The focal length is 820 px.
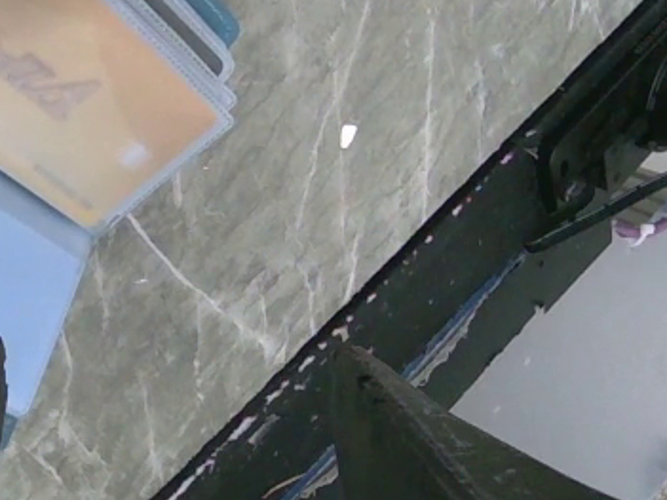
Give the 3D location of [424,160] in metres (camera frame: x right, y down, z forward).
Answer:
(0.038, -0.039, 0.373)

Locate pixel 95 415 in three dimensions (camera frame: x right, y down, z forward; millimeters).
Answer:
(-87, 61, 292)

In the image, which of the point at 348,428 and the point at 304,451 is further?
the point at 304,451

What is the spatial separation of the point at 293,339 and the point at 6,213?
16.1cm

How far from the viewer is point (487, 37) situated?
37.2cm

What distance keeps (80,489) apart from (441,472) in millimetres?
246

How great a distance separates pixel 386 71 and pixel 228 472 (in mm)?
183

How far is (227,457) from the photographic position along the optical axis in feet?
1.157

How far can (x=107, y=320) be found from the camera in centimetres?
28.0

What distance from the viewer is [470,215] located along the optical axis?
16.25 inches

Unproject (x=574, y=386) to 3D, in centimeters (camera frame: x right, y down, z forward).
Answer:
(15.7, 9.1, 57.7)

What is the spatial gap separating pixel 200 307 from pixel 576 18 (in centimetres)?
23.6

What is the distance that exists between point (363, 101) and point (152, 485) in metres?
0.177

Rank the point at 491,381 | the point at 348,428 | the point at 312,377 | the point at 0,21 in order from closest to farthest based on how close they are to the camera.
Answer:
the point at 348,428 → the point at 0,21 → the point at 312,377 → the point at 491,381

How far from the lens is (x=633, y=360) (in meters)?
0.628

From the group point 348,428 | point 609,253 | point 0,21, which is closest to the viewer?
point 348,428

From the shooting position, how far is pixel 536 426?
1.830 feet

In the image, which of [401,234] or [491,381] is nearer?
[401,234]

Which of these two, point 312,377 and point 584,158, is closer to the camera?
point 312,377

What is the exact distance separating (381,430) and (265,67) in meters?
0.201

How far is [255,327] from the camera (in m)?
0.335

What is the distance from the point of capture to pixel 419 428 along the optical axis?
0.102m

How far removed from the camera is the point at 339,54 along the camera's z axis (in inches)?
12.29
